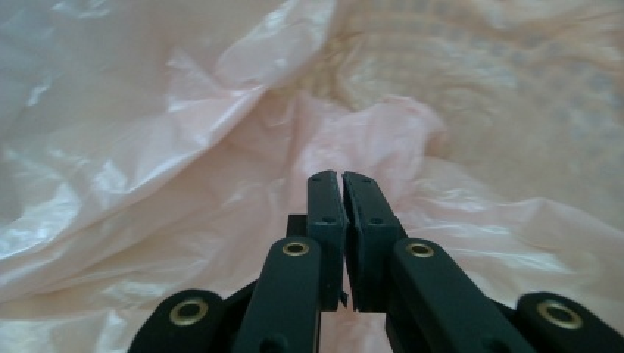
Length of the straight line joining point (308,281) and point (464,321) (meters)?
0.028 meters
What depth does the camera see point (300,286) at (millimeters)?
61 millimeters
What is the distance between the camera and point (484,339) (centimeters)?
4.8 centimeters
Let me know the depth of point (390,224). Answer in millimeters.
79 millimeters
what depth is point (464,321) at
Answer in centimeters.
5.1 centimeters
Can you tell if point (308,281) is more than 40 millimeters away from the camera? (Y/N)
Y
